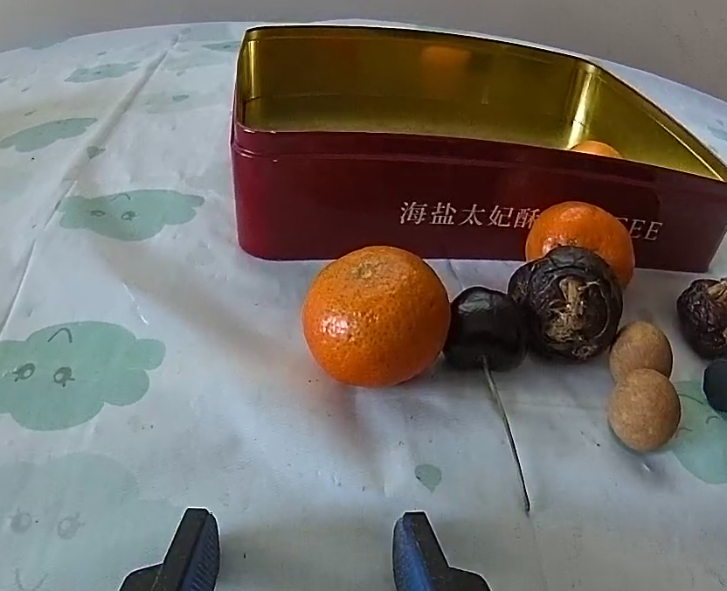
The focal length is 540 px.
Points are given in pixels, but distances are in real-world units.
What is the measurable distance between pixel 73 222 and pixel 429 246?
0.152 metres

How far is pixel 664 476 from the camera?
14.4 cm

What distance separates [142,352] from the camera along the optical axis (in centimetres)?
15.9

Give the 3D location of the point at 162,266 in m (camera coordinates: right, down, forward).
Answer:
(-0.075, -0.013, 0.192)

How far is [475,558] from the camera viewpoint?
11.9 cm

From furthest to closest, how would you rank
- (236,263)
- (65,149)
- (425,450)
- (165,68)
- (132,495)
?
(165,68) → (65,149) → (236,263) → (425,450) → (132,495)

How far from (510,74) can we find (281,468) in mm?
314

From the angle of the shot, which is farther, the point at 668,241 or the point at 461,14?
the point at 461,14

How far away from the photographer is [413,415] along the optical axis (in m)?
0.151

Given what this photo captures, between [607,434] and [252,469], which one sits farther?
[607,434]

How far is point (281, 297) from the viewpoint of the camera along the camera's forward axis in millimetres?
186

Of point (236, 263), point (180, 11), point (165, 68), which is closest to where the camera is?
point (236, 263)

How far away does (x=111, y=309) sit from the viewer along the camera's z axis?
0.172 meters

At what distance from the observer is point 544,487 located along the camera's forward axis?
13.7 cm

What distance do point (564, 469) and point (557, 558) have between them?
0.029m

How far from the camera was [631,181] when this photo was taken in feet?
0.647

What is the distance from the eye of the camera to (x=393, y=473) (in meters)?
0.136

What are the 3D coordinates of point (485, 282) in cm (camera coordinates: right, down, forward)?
(4.7, -0.6, 20.4)

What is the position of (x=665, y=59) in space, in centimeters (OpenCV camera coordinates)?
(44.7, -36.3, 65.0)

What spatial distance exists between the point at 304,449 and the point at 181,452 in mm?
34

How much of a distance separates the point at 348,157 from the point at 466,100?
210mm

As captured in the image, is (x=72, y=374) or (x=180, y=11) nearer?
(x=72, y=374)
